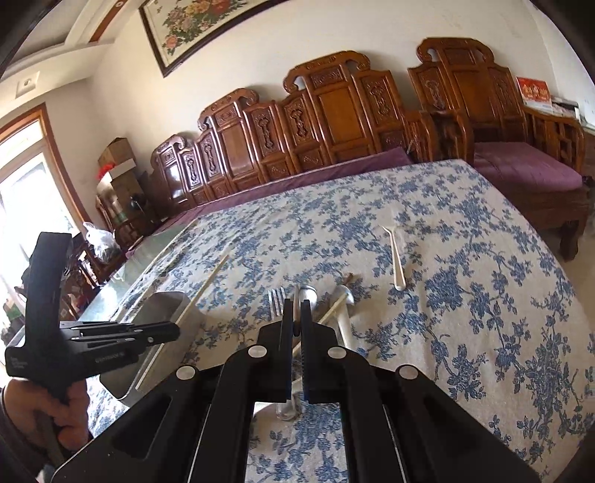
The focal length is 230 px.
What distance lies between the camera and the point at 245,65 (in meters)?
1.09

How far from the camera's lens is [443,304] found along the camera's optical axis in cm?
21.3

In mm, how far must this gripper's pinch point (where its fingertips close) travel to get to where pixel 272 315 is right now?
183

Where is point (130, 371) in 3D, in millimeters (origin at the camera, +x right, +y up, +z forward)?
(-260, -189, 251)

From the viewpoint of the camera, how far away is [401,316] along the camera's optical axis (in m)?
0.23

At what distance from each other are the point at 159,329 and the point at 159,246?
769 mm

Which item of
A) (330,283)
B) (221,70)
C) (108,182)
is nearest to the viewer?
(330,283)

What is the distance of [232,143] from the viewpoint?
4.538 ft

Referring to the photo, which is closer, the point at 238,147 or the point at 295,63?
the point at 295,63

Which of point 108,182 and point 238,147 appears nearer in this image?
point 238,147

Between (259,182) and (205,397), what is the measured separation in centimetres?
147.6

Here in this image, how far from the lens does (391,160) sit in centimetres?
93.5

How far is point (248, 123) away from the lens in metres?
1.28

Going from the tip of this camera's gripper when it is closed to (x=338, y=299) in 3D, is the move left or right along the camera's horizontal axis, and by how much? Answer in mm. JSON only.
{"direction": "right", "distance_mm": 48}

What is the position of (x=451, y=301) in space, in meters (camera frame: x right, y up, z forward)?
(0.175, -0.057, 0.211)

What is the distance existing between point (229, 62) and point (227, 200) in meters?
0.99

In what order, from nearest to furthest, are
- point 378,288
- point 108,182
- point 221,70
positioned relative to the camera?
point 378,288, point 221,70, point 108,182

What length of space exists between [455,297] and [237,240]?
1.566ft

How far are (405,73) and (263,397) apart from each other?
1.45 m

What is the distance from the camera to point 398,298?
0.25 metres

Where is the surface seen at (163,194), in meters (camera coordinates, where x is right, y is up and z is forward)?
(-1.214, 0.520, 1.805)

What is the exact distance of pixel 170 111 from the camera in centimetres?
139.5

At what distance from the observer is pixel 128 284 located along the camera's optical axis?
625mm

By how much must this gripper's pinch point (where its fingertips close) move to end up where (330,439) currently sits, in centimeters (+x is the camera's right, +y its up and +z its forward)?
(2.8, -12.8, 1.8)

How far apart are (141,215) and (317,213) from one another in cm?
185.8

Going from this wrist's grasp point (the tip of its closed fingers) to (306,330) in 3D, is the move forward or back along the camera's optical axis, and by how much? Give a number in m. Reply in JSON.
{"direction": "back", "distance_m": 0.032}

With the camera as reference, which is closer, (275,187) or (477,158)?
(477,158)
